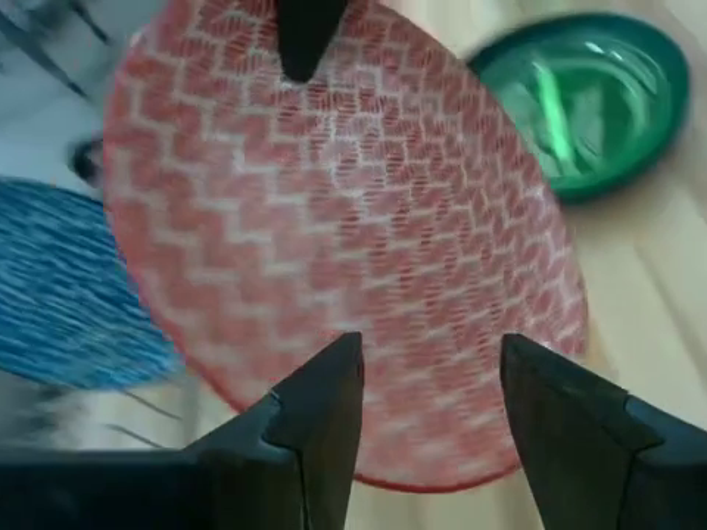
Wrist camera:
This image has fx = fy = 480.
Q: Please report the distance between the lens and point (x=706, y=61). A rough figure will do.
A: The camera sees point (x=706, y=61) at a depth of 14 in.
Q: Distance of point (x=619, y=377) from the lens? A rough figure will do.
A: Relative to the camera, point (x=619, y=377) sits at a depth of 11 in.
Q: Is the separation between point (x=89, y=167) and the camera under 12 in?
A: Nope
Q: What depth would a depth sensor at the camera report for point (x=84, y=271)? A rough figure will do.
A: The photo places point (x=84, y=271) at a depth of 15 in.
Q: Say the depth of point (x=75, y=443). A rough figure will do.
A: From where the picture was taken, point (x=75, y=443) is about 18 in away.
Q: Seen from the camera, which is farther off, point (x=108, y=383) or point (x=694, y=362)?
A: Between point (x=108, y=383) and point (x=694, y=362), the object deeper in the scene is point (x=108, y=383).
